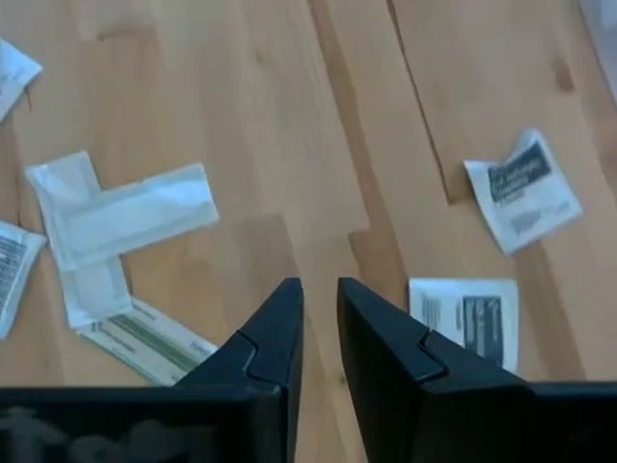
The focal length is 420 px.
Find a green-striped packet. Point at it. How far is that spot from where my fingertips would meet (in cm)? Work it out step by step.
Where the fingertips would meet: pixel (328, 301), depth ≈ 10.9 cm
Green-striped packet: pixel (140, 336), depth ≈ 22.0 cm
Forward = object depth - fingertip depth = 22.0 - 10.9 = 11.1 cm
Right of the fingertips ≈ -8.8 cm
Down from the fingertips ≈ 3.8 cm
Distance = √(forward² + right² + down²) = √(11.1² + (-8.8)² + 3.8²) = 14.7 cm
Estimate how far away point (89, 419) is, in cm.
3.3
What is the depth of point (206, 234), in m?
0.23
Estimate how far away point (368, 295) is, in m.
0.09
